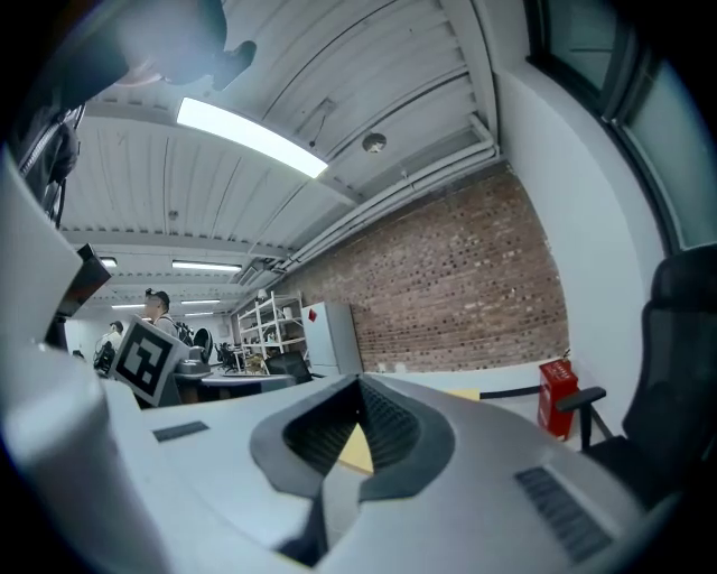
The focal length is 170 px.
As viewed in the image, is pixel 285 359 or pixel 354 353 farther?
pixel 354 353

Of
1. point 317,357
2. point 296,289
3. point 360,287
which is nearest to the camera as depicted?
point 317,357

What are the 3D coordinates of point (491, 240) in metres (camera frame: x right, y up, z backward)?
(1.341, 0.495, -1.466)

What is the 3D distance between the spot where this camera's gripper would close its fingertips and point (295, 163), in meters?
1.55

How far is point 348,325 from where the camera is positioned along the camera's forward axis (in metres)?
2.37

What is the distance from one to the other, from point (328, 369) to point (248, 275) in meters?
2.71

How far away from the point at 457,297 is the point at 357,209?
5.036ft

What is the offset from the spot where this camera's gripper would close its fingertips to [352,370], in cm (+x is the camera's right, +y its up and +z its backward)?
(-11.1, -106.3, -207.1)

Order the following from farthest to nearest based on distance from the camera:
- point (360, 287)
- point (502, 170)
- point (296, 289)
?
point (296, 289), point (360, 287), point (502, 170)

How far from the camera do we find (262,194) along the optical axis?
5.531 ft

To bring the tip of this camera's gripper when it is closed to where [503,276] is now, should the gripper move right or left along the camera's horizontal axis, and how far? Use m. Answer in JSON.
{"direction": "right", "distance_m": 1.430}

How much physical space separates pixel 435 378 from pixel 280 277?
361.0 centimetres

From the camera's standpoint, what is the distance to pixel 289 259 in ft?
9.35

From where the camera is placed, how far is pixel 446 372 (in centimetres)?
171.9

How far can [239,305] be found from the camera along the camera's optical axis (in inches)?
172.73

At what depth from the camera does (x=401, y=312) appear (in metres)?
2.07

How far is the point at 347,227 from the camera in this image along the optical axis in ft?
7.30

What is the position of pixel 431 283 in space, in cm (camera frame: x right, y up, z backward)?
(80.8, 6.2, -185.3)

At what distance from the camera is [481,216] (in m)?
1.51

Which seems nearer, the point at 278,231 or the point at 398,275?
the point at 398,275

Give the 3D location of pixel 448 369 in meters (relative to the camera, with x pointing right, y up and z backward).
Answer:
(1.003, -0.926, -1.713)

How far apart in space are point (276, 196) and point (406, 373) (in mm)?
2748

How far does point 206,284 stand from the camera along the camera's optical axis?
131.73 inches

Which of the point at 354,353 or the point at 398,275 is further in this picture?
the point at 354,353

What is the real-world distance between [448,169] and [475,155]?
12.42 inches

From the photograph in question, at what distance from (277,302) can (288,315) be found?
0.36 m

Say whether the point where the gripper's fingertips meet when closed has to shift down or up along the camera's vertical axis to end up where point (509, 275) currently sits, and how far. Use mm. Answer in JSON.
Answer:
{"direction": "up", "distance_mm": 185}
